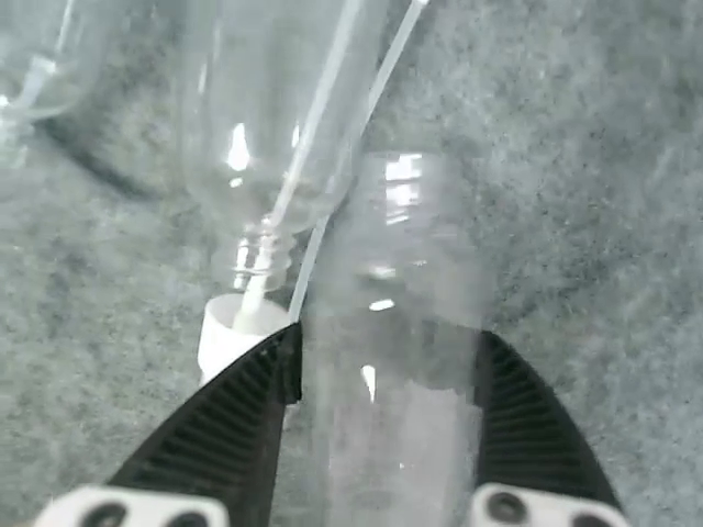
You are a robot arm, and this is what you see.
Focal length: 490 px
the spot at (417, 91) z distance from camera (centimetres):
14
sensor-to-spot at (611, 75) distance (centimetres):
14
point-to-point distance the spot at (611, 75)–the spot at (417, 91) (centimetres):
6
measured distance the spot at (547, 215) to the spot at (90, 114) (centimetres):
13
